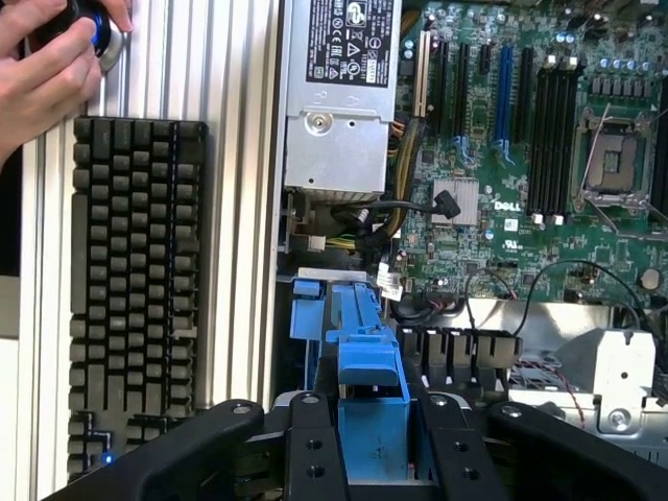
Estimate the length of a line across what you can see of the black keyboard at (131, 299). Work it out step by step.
Actual span ≈ 11.9 cm
Opposite edges: (71, 298), (198, 302)
Span in the image = √((198 - 71)² + (302 - 298)²) = 127 px
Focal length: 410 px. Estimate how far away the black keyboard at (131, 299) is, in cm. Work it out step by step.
Depth = focal length · actual span / span in the image = 410 · 11.9 / 127 = 38.4 cm
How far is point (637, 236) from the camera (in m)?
0.36
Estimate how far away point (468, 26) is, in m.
0.40
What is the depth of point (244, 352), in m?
0.42
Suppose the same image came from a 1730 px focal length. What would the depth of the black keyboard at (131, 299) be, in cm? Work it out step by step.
Depth = focal length · actual span / span in the image = 1730 · 11.9 / 127 = 162.1 cm
